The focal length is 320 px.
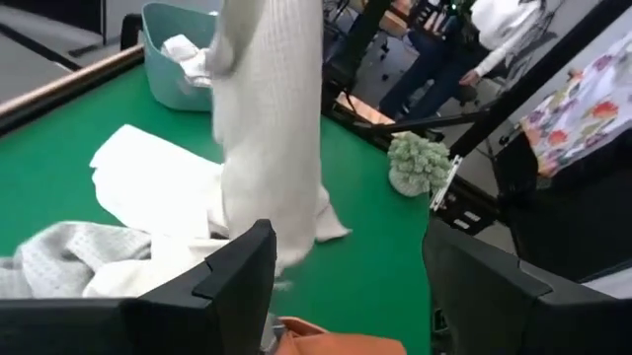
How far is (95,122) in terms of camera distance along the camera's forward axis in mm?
507

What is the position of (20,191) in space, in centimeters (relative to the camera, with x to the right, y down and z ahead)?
(-37.5, 1.4, 39.6)

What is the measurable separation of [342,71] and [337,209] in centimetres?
34.4

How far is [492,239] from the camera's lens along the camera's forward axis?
2.376m

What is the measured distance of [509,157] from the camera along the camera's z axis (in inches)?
124.00

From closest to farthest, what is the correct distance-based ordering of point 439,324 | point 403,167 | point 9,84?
1. point 439,324
2. point 403,167
3. point 9,84

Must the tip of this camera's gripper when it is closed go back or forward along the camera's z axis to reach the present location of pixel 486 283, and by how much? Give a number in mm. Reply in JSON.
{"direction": "back", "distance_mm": 39}

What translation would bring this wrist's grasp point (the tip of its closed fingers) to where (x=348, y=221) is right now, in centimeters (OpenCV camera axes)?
(4.7, 6.1, 51.9)

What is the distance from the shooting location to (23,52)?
148.7 cm

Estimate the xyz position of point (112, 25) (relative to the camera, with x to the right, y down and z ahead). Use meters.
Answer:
(-1.183, -0.889, 1.807)

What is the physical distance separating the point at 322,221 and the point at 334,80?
379mm

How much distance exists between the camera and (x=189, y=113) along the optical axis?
2.019ft

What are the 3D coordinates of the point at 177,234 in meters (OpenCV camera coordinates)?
(-0.192, 0.073, 0.431)

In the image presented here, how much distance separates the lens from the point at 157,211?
1.430ft

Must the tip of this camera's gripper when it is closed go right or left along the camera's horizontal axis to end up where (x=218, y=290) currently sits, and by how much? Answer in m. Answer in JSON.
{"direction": "left", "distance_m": 0.029}

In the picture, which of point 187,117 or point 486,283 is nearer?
point 486,283

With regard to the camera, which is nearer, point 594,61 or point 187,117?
point 187,117

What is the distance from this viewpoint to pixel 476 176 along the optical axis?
296.4 centimetres

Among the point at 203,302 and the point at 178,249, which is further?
the point at 178,249

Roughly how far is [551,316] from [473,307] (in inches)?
0.93

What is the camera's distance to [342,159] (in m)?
0.749

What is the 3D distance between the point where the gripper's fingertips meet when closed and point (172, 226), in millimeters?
387

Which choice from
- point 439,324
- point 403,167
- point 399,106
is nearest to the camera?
point 439,324

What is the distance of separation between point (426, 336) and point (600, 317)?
0.569 metres

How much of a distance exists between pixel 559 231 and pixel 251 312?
107.90 inches

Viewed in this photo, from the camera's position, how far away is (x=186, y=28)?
0.636m

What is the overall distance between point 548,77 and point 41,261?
889 millimetres
